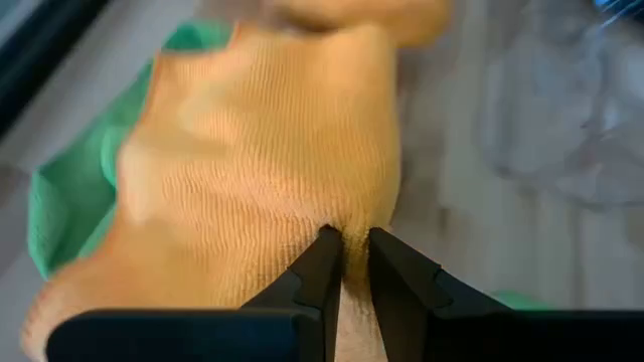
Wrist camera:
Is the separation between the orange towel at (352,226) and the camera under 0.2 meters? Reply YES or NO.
YES
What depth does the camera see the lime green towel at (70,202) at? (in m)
about 0.171 meters
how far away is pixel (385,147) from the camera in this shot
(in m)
about 0.124 meters
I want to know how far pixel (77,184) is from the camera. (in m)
about 0.175 meters
